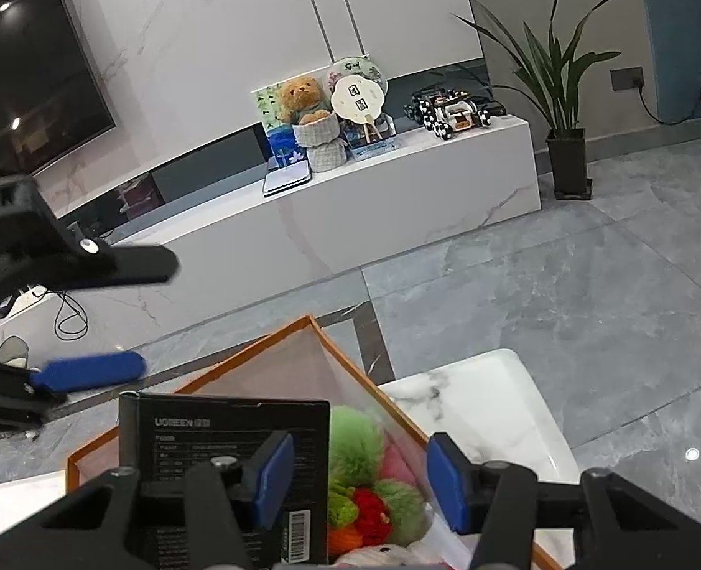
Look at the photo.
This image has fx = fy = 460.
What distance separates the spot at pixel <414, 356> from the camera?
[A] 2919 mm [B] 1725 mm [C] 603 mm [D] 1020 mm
D
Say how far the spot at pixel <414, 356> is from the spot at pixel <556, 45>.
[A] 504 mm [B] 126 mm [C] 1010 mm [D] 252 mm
C
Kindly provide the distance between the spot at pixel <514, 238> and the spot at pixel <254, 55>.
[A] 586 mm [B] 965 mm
B
